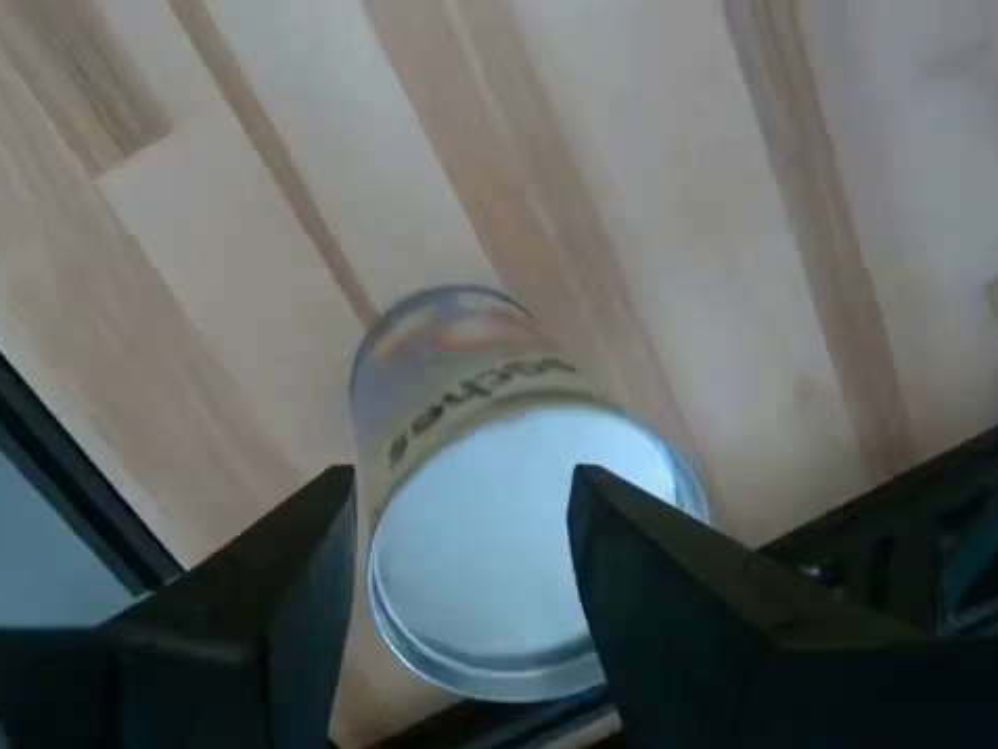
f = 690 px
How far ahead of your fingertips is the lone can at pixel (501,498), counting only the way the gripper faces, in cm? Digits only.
1.3
